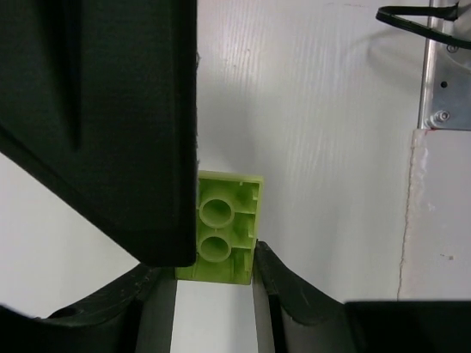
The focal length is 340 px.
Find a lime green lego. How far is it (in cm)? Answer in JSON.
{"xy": [229, 197], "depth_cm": 12.4}
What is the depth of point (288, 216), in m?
0.34
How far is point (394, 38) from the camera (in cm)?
31.9
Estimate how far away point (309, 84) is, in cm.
33.0
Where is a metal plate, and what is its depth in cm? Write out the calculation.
Position in the image: (462, 80)
Opposite edges: (460, 129), (463, 50)
Apparent size = √((463 − 460)² + (129 − 50)²) = 79 px
Real size ≈ 7.1 cm
Distance = focal length × real size ÷ apparent size = 340 × 7.1 ÷ 79 = 30.6 cm
